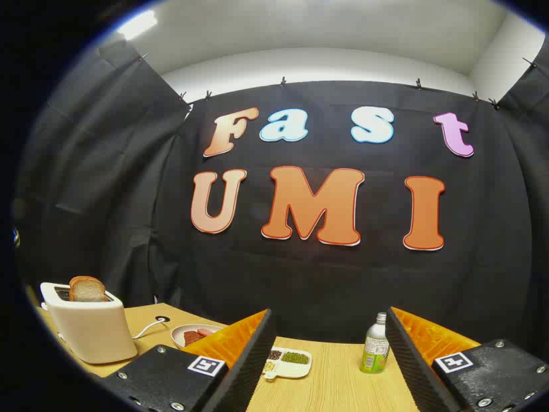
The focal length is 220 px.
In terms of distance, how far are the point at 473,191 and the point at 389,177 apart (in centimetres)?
39.3

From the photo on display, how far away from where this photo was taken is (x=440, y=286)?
57.6 centimetres

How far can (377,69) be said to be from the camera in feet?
3.647

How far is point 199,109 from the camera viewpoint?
52.39 inches

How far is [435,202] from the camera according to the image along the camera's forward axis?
677mm

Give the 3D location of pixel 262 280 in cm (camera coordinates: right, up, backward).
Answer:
(-5.8, -32.8, -81.8)

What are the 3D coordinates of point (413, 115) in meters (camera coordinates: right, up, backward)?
(0.634, 0.533, -0.821)

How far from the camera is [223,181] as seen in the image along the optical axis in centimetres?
103.4

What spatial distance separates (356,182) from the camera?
79.5 centimetres

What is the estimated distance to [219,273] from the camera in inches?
35.86

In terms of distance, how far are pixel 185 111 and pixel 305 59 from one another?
3.265ft

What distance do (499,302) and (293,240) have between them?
95.6 centimetres

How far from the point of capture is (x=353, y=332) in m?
0.630

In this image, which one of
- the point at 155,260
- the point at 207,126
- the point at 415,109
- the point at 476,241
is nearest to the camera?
the point at 476,241

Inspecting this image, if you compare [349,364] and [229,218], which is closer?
[349,364]

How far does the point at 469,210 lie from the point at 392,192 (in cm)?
35.4

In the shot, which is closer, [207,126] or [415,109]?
[415,109]
